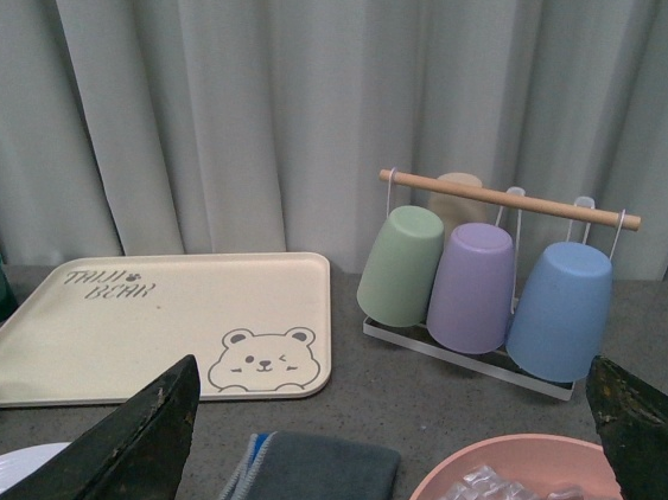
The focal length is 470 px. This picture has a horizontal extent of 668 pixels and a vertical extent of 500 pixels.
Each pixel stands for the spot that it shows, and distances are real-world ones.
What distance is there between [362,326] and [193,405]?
0.472m

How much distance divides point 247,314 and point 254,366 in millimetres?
96

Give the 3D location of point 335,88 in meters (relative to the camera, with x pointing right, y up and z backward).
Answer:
(0.002, 0.186, -0.547)

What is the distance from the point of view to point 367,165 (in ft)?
1.921

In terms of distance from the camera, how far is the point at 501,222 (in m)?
0.513

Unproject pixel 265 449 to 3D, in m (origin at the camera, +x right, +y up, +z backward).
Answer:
(-0.056, -0.164, -0.383)

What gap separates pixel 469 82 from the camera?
54.4 cm

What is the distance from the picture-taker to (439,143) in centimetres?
60.4

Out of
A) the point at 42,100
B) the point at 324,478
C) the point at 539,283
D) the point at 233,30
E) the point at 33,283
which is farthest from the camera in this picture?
the point at 33,283

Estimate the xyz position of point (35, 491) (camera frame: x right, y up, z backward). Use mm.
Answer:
(-41, -33, -64)

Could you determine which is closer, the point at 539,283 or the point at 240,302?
the point at 539,283

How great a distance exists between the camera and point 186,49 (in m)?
0.515

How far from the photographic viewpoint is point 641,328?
552mm

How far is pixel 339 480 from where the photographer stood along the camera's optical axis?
361mm

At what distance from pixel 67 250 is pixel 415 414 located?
545 millimetres

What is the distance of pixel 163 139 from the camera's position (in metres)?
0.606

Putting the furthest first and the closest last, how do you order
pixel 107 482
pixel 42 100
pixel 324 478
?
pixel 42 100 > pixel 324 478 > pixel 107 482

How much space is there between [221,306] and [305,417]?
0.703ft

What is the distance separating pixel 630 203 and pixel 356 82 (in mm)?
401

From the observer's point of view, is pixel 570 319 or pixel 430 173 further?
pixel 430 173

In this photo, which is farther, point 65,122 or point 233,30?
point 65,122

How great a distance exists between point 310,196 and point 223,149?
12.5 centimetres

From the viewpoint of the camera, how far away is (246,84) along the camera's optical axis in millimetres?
545
